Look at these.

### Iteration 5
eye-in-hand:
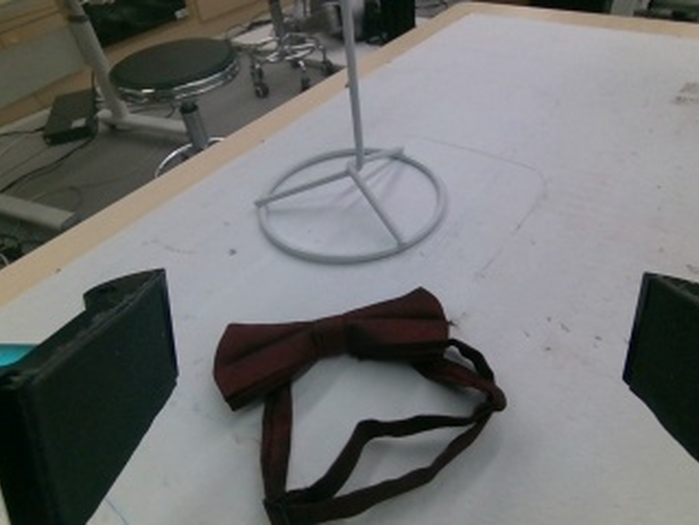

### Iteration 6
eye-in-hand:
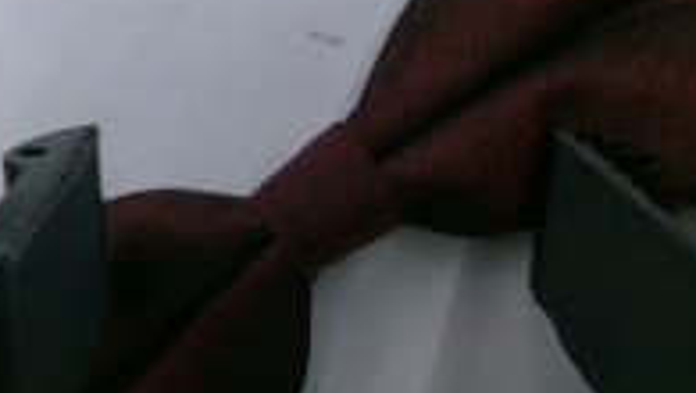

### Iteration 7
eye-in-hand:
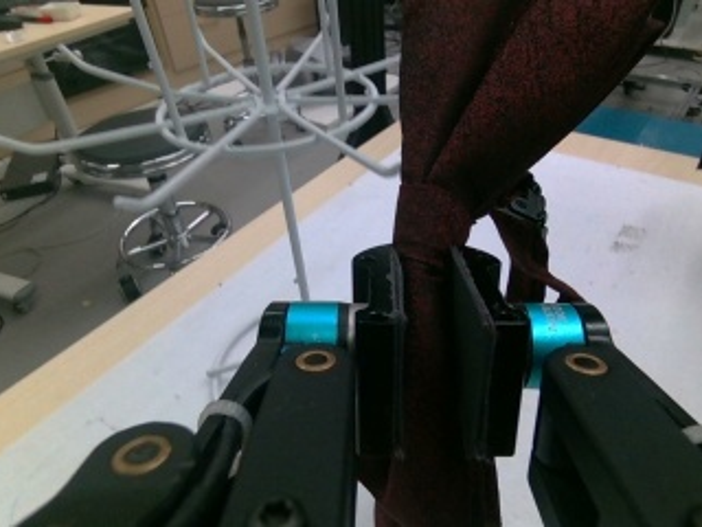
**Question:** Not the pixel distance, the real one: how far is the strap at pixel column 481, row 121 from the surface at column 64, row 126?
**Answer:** ~1975 millimetres

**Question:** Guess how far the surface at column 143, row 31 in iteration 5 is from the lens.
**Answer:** ~2461 millimetres

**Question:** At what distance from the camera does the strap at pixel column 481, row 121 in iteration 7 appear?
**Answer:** ~87 millimetres

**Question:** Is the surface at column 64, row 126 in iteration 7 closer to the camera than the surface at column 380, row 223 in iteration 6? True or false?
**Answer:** false

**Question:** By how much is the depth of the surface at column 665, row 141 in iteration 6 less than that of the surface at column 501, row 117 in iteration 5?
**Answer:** 330 millimetres

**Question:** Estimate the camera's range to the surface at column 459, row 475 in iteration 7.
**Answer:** ~87 millimetres

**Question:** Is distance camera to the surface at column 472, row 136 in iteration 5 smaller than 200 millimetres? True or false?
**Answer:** false

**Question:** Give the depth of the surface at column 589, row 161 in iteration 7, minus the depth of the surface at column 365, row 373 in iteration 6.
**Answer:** 449 millimetres

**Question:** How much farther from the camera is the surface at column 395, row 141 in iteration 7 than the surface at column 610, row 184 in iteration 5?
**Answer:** 328 millimetres

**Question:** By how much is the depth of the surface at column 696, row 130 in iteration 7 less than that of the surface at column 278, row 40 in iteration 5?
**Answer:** 680 millimetres

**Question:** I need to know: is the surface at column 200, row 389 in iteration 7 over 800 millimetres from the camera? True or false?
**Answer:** false

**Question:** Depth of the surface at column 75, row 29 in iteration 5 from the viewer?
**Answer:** ~1606 millimetres

